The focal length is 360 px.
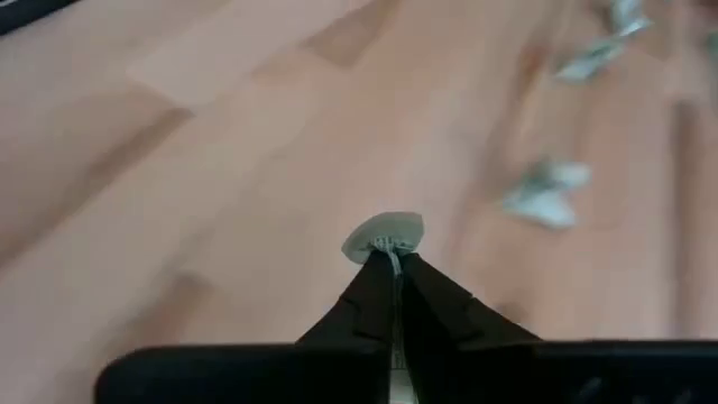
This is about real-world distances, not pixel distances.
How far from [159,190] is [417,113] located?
0.134 m

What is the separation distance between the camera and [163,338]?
0.403ft

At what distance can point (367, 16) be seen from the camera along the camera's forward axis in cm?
24.3

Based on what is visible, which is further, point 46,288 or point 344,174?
point 344,174

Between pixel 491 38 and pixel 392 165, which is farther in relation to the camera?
pixel 491 38

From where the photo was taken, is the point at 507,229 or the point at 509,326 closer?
the point at 509,326

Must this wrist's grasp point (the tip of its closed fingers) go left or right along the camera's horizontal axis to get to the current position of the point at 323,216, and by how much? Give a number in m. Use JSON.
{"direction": "left", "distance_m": 0.029}

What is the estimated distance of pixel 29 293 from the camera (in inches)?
4.81

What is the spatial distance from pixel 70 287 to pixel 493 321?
139 mm

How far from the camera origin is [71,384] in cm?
11.1

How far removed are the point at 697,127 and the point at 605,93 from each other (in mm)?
68

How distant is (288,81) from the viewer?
0.197 metres

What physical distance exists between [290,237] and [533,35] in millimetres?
242

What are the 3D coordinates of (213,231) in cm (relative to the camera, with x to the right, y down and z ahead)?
(-6.1, 1.2, 14.6)

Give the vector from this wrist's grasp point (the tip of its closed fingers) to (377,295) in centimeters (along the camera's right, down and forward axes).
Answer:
(-0.8, 0.1, -3.2)

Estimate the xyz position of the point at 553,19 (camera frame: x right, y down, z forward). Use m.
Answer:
(0.152, -0.147, 0.291)

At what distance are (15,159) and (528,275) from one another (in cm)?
22.0

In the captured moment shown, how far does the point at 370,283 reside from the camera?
0.083m

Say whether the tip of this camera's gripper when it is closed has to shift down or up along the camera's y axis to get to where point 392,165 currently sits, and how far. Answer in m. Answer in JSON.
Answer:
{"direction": "up", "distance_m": 0.037}

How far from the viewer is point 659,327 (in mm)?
162

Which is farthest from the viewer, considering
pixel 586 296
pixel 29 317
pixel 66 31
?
pixel 66 31

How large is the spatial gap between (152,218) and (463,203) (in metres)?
0.137

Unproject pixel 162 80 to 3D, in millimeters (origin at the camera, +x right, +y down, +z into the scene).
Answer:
(-101, -61, 181)

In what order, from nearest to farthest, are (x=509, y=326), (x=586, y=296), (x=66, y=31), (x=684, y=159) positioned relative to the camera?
(x=509, y=326) → (x=586, y=296) → (x=66, y=31) → (x=684, y=159)

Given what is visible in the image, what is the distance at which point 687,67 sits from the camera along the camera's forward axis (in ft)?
0.954

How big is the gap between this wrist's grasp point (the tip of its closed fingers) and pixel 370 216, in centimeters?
5.6

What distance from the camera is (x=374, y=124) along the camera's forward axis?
19.2 centimetres
